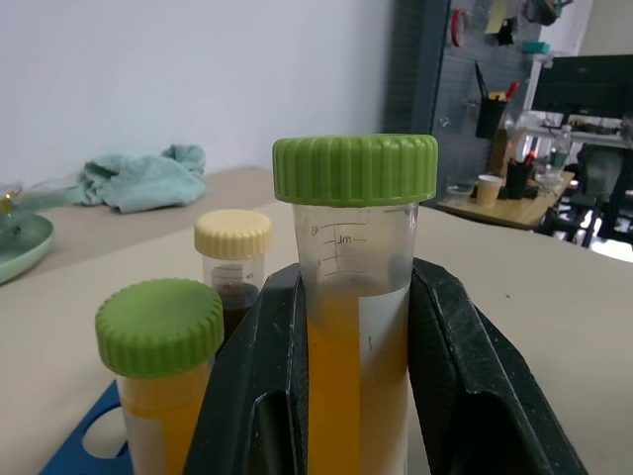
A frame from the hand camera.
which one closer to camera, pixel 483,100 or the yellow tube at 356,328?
the yellow tube at 356,328

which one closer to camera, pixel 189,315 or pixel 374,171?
pixel 374,171

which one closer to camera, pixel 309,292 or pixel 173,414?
pixel 309,292

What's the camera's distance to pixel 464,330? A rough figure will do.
7 cm

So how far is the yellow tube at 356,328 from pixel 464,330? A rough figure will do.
2 cm

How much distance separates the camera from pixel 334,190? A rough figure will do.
7 cm

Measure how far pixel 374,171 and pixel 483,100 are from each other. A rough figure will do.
133 cm

